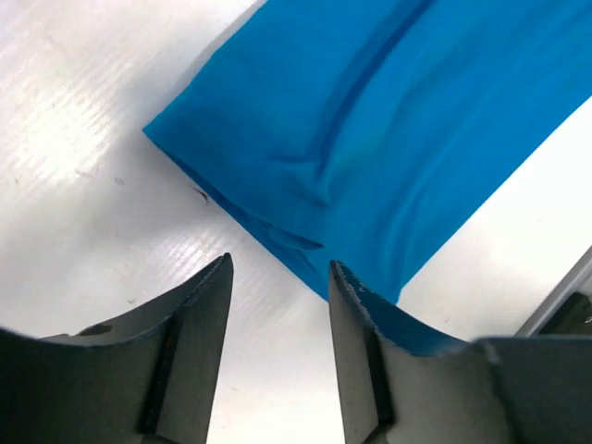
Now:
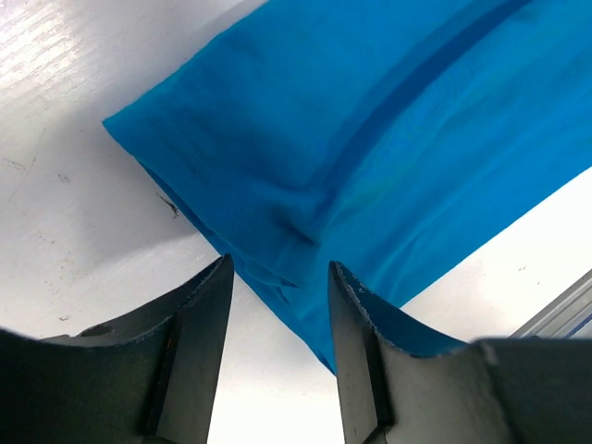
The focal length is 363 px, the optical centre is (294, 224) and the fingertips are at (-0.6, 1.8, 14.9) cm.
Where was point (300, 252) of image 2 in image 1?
[312, 213]
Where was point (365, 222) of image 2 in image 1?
[367, 183]
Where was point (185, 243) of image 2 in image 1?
[217, 223]
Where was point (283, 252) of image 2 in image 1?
[298, 216]
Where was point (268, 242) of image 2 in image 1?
[283, 208]
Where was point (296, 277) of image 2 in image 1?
[314, 236]
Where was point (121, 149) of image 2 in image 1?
[158, 150]
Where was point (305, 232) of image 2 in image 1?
[313, 196]
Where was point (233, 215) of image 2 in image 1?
[251, 190]
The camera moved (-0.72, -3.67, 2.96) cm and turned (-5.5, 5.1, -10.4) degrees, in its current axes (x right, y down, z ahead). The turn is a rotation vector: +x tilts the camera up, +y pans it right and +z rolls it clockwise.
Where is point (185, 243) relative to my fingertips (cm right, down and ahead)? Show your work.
In image 1: (217, 223)
Lens distortion: small
Corrected for the turn = (217, 223) rotated by (5.5, -5.1, 10.4) degrees = (187, 170)
Parallax in y = 170 − 243 = -73 px
Pixels from centre = 170 − 224 = -54 px
Depth = (focal length × move down − pixels from centre × move ahead) / parallax = (363 × (-3.67) − (-54) × 2.96) / (-73) = (-1332.21 − (-159.84)) / (-73) = -1172.37 / (-73) = 16.1 cm
Right of the camera = (x − centre x) × depth / focal length = (185 − 294) × 16.1 / 363 = -4.8 cm
Down from the camera = (y − centre y) × depth / focal length = (243 − 224) × 16.1 / 363 = 0.8 cm
Offset = (right, down, depth) − fingertips = (-4.8, 0.8, 16.1) − (-0.6, 1.8, 14.9) = (-4.2, -1.0, 1.2) cm
If I closed now, would that point be between the fingertips? maybe
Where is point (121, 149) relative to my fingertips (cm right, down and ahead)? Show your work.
In image 1: (158, 150)
Lens distortion: small
Corrected for the turn = (158, 150) rotated by (5.5, -5.1, 10.4) degrees = (136, 81)
Parallax in y = 81 − 149 = -68 px
Pixels from centre = 81 − 224 = -143 px
Depth = (focal length × move down − pixels from centre × move ahead) / parallax = (363 × (-3.67) − (-143) × 2.96) / (-68) = (-1332.21 − (-423.28)) / (-68) = -908.93 / (-68) = 13.4 cm
Right of the camera = (x − centre x) × depth / focal length = (121 − 294) × 13.4 / 363 = -6.4 cm
Down from the camera = (y − centre y) × depth / focal length = (149 − 224) × 13.4 / 363 = -2.8 cm
Offset = (right, down, depth) − fingertips = (-6.4, -2.8, 13.4) − (-0.6, 1.8, 14.9) = (-5.8, -4.6, -1.5) cm
If I closed now, would that point be between the fingertips? no
